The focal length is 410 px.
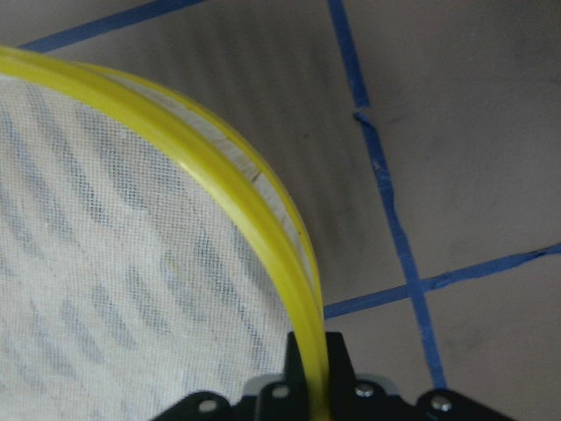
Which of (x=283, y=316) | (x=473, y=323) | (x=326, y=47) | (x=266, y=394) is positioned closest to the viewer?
(x=266, y=394)

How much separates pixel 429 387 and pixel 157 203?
9.78 inches

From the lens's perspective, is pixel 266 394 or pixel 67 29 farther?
pixel 67 29

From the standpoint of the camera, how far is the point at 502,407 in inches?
11.91

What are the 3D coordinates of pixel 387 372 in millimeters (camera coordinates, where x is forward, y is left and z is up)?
(302, -78, -120)

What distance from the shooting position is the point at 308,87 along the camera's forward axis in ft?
0.911

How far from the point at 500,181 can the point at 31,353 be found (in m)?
0.291

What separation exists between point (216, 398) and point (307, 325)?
0.111ft

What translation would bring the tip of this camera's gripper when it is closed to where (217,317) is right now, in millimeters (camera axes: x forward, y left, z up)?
(16, 40, 11)

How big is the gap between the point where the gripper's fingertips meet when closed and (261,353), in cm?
2.3

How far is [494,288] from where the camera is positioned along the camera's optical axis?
0.290 m

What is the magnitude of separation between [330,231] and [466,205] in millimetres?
96

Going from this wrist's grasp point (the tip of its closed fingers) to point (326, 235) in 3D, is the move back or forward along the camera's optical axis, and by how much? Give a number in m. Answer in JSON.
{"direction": "forward", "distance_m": 0.130}

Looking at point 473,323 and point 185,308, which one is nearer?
point 185,308

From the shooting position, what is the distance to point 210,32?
275 mm

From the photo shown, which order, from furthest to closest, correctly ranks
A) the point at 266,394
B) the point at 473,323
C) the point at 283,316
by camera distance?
the point at 473,323
the point at 283,316
the point at 266,394

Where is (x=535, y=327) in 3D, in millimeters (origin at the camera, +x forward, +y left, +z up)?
(293, -182, -84)

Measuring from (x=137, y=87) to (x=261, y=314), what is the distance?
9.7cm

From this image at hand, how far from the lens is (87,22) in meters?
0.276

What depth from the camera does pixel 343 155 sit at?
28.3 centimetres

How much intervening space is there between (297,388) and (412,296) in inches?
7.86

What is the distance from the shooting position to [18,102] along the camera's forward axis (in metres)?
0.153

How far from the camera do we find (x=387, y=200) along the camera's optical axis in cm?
28.6

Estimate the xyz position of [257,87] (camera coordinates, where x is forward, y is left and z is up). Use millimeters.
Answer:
(279, 17, 84)

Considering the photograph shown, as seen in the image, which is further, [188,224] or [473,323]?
[473,323]

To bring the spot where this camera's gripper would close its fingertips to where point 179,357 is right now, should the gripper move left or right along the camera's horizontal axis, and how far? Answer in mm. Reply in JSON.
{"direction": "left", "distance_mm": 56}

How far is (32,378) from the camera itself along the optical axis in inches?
7.02
